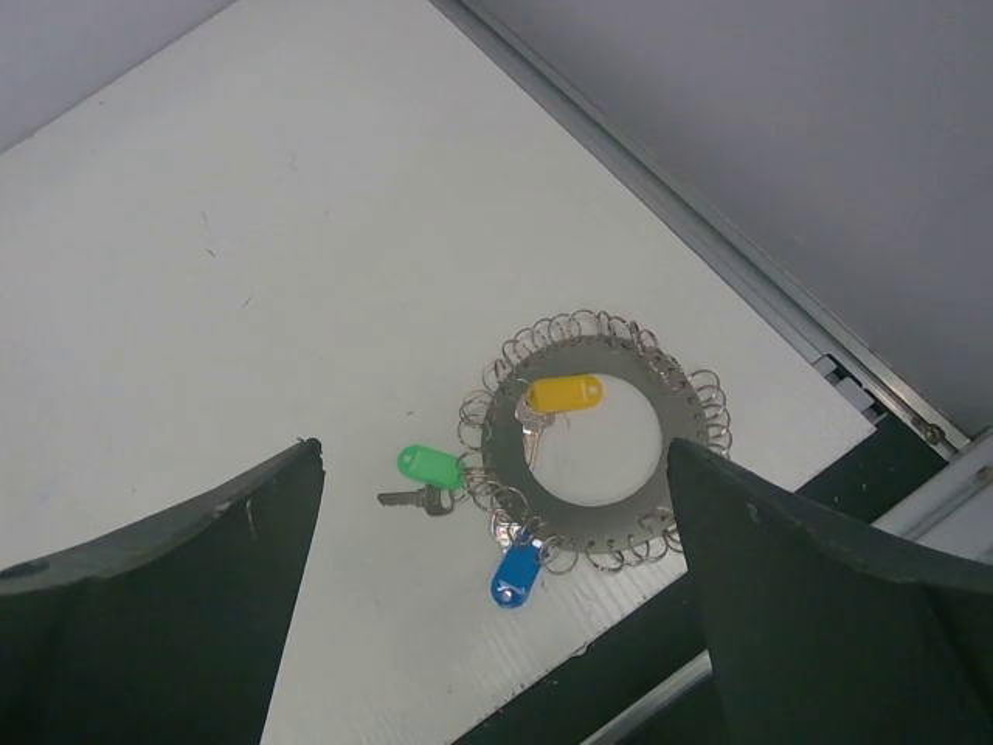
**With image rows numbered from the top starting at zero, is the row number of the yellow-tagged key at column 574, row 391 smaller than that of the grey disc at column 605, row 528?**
Yes

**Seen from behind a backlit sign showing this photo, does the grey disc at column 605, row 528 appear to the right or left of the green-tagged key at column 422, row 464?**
Left

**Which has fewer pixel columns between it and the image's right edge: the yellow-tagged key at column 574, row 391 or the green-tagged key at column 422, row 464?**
The yellow-tagged key

